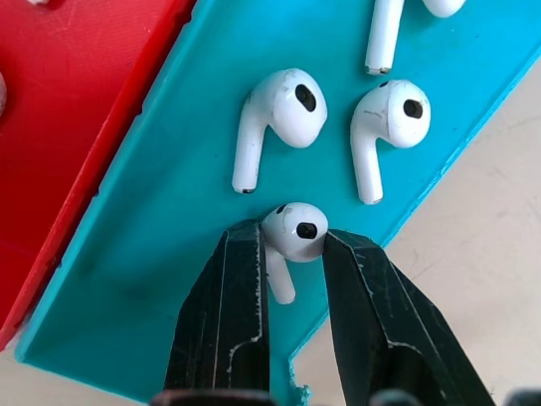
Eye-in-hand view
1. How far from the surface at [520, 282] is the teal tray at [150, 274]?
Estimated: 4.8 inches.
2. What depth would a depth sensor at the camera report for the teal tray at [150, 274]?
4.1 inches from the camera.
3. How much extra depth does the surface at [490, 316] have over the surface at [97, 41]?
The surface at [490, 316] sits 2.0 inches further back.
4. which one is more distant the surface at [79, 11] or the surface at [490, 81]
The surface at [490, 81].
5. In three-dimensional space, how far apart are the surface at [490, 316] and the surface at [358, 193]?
About 2.8 inches, straight-line.
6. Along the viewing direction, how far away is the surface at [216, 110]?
Around 3.8 inches.
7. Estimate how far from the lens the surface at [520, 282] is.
I'd estimate 5.2 inches.
